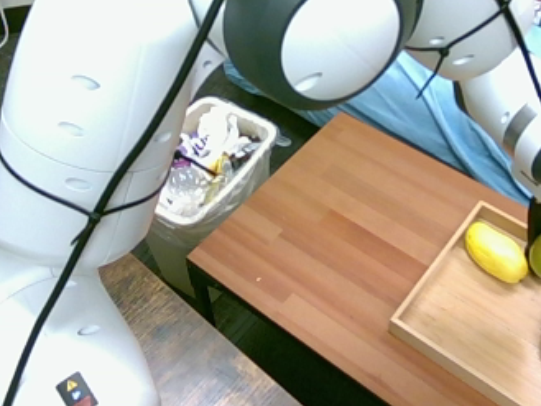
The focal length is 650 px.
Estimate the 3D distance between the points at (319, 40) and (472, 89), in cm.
40.3
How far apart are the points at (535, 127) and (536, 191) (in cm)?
22.6
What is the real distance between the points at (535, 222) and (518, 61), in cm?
27.9
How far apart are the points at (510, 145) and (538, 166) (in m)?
0.038
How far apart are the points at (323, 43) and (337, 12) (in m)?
0.018
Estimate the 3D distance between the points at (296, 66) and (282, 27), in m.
0.025
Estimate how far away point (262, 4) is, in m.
0.327
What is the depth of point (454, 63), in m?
0.481
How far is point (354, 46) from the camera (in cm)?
34.4
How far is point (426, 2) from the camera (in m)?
0.431
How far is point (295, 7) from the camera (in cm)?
32.5
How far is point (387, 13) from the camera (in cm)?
35.0
